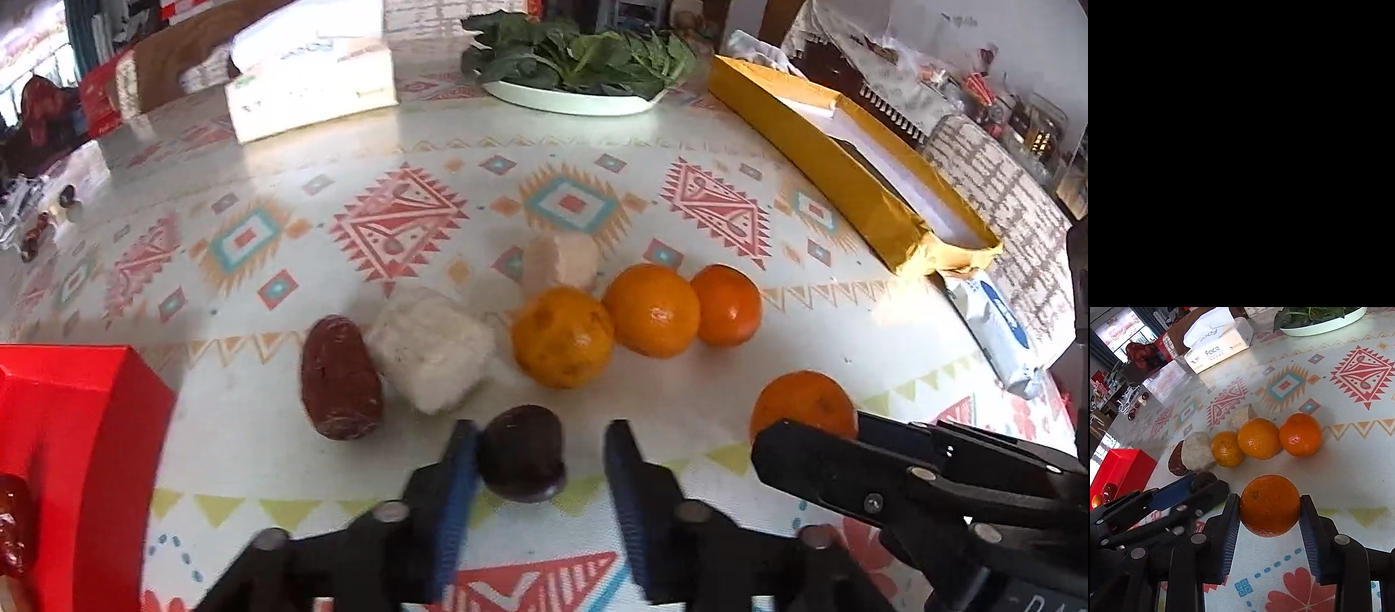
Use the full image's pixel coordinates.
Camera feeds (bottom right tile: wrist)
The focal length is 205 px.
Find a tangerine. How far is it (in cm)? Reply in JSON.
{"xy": [1269, 505], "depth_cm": 10.1}
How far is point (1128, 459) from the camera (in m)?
0.36
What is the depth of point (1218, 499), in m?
0.15
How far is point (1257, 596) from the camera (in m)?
0.11
